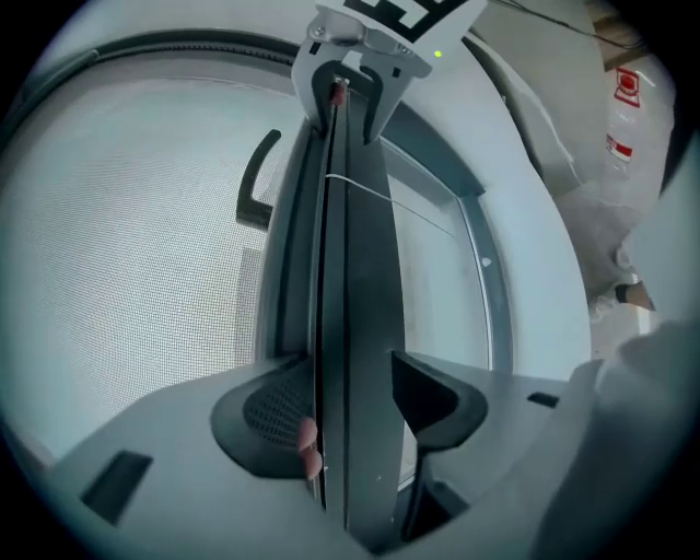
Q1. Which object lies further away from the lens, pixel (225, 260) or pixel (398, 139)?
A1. Probably pixel (398, 139).

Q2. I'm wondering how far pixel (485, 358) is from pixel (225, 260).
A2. Looks like 74 cm.

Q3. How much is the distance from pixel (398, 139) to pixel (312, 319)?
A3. They're about 59 cm apart.

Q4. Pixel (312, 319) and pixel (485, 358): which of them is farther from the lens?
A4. Pixel (485, 358) is the more distant one.

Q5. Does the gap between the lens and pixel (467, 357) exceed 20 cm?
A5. yes

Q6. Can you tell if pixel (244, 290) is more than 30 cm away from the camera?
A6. no

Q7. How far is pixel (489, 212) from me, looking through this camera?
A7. That's 58 cm.

